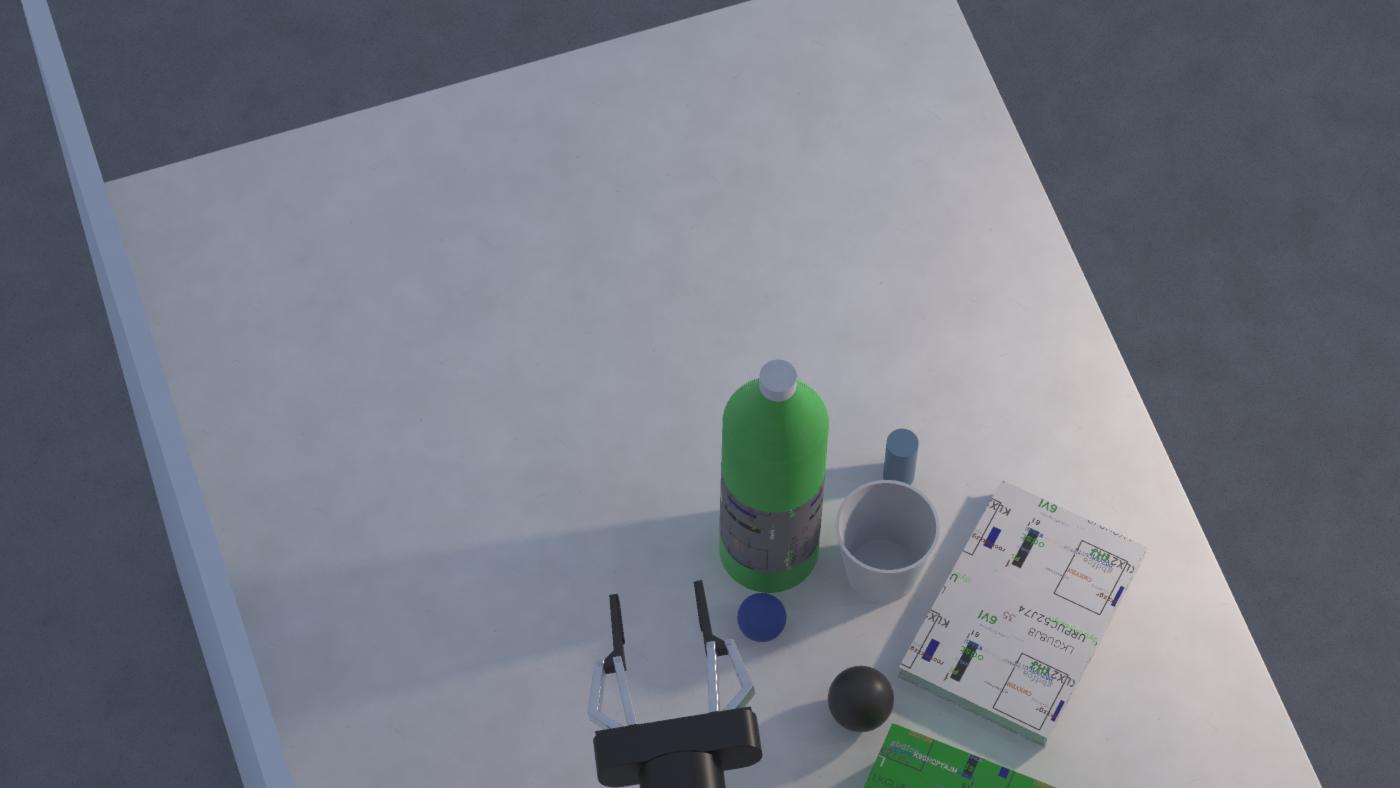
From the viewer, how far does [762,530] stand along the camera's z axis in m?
3.018

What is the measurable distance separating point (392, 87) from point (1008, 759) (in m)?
1.615

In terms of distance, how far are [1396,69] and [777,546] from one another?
164.6cm

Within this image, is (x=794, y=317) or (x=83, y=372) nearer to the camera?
(x=794, y=317)

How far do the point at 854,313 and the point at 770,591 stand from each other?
29.4 cm

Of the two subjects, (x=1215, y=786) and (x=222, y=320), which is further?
(x=222, y=320)

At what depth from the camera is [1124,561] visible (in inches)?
122.75

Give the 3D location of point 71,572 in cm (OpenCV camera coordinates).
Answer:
(-71.2, 20.2, 404.1)

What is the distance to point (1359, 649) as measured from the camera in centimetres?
400.7

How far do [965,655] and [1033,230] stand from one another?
44.9cm

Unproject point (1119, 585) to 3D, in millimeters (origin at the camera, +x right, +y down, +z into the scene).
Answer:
(365, 167, 3106)

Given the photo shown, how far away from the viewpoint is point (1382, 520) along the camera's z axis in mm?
4086

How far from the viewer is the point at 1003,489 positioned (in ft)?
10.338

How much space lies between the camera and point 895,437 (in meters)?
3.128

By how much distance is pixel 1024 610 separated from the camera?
3094 mm

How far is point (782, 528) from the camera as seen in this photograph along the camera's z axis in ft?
9.891

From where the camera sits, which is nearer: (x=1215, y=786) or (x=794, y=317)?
(x=1215, y=786)

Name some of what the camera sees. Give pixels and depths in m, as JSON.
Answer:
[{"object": "book", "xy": [1022, 613], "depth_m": 3.093}]
